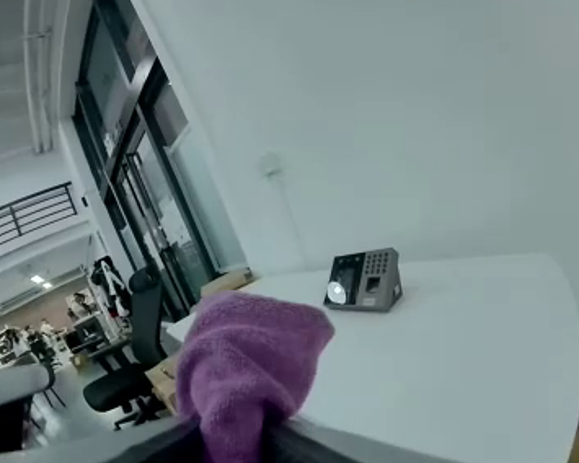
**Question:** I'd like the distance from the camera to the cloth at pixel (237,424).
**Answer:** Its depth is about 72 millimetres.

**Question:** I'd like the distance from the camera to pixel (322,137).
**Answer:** Its depth is about 961 millimetres.

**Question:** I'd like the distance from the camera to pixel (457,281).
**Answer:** Its depth is about 521 millimetres.

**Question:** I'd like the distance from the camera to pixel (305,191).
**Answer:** Its depth is about 1066 millimetres.

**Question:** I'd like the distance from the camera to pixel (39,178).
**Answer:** Its depth is about 4001 millimetres.

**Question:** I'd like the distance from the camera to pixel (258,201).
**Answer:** Its depth is about 1235 millimetres.

